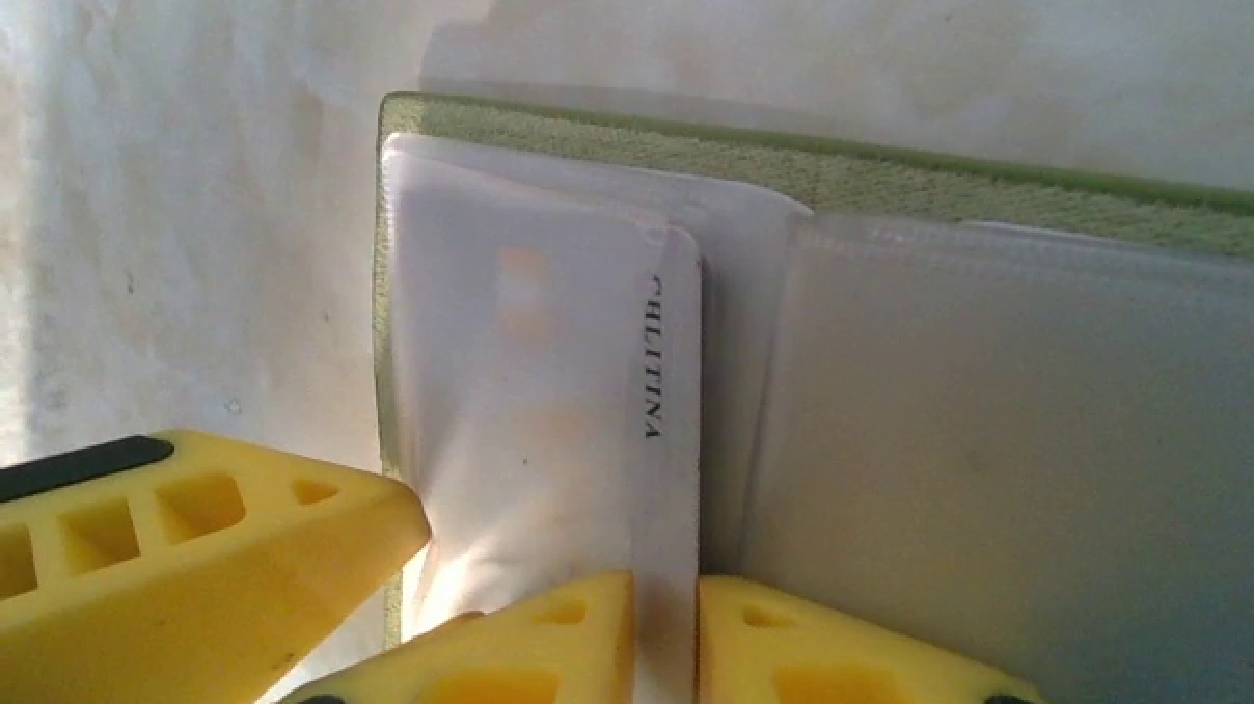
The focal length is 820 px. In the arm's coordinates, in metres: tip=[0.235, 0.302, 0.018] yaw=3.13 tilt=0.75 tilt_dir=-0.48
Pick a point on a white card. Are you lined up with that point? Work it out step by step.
White card: at (671, 462)
Where the gripper would land if lowered vertically: (673, 610)
Error right in the image ≈ -0.001 m
Error up in the image ≈ 0.018 m
Image right, in the arm's axes = (cos(yaw), sin(yaw)) = (cos(3.13), sin(3.13)) = (-1.000, 0.012)
Image up, in the arm's axes = (-sin(yaw), cos(yaw)) = (-0.012, -1.000)
Move = error right × image right + error up × image up = -0.001 × (-1.000, 0.012) + 0.018 × (-0.012, -1.000) = (0.001, -0.018) m
Target = tip + move = (0.235, 0.302) + (0.001, -0.018) = (0.236, 0.284) m
Length of the move = √(0.001² + (-0.018)²) = 0.018 m
Lined up (within 0.02 m)? 0.018 < 0.02, so yes
